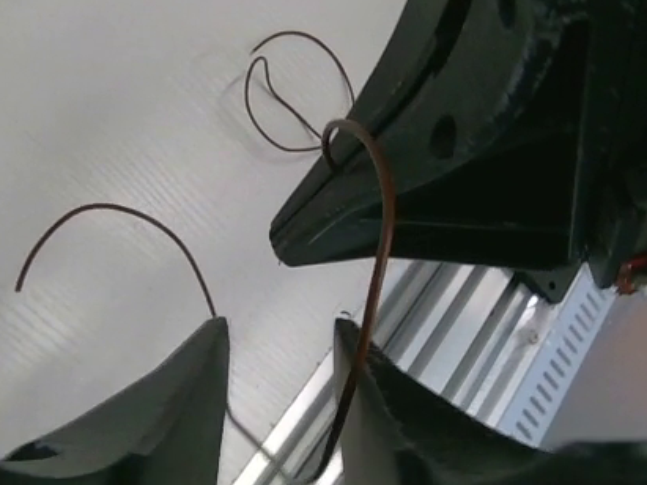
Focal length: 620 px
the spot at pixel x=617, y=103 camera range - 10 cm.
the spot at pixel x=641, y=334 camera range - 51 cm.
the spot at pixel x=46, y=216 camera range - 30 cm.
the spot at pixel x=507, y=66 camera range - 11 cm.
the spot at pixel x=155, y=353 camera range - 31 cm.
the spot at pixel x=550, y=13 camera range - 9 cm.
